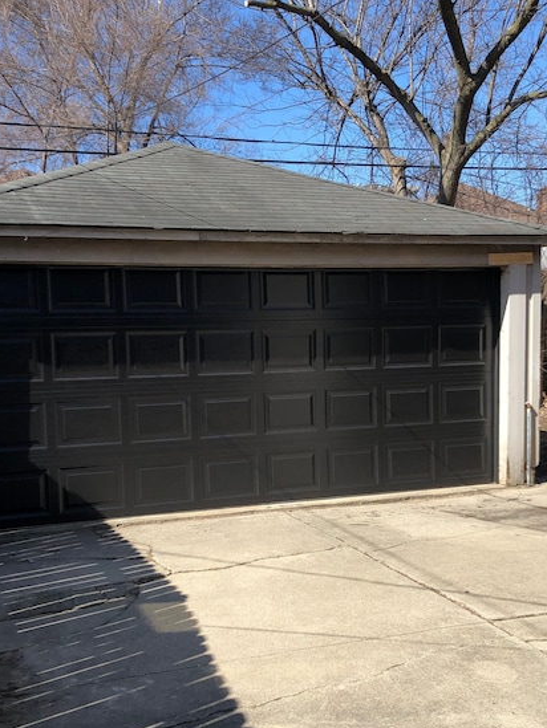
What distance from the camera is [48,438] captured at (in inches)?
318

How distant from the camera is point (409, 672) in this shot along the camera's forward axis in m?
4.24

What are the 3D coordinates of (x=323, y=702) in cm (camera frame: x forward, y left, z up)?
(392, -24, -162)

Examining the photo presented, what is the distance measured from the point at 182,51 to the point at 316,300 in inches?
617

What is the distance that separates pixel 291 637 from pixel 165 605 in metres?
1.10

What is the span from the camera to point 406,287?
9.45 metres

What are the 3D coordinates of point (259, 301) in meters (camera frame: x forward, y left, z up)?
(8.90, 0.15, 0.64)

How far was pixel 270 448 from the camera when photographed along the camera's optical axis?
894 centimetres

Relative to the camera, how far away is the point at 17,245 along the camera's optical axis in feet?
25.9

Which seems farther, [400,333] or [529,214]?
[529,214]

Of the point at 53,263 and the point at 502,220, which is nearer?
the point at 53,263

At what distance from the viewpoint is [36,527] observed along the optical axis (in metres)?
7.98

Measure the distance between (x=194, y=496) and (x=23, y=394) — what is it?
200 centimetres

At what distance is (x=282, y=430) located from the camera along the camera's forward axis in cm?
899

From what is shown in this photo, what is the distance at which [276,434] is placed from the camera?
8.96 m

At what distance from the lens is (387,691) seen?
4019 millimetres

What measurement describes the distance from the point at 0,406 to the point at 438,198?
1233cm

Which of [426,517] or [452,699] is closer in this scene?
[452,699]

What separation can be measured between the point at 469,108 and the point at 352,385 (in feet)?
31.9

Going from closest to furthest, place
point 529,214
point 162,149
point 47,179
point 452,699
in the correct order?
point 452,699
point 47,179
point 162,149
point 529,214

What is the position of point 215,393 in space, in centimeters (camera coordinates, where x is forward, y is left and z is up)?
(872, 60, -31)

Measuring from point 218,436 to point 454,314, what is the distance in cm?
307

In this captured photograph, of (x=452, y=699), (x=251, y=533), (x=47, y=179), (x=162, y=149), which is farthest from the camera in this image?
(x=162, y=149)
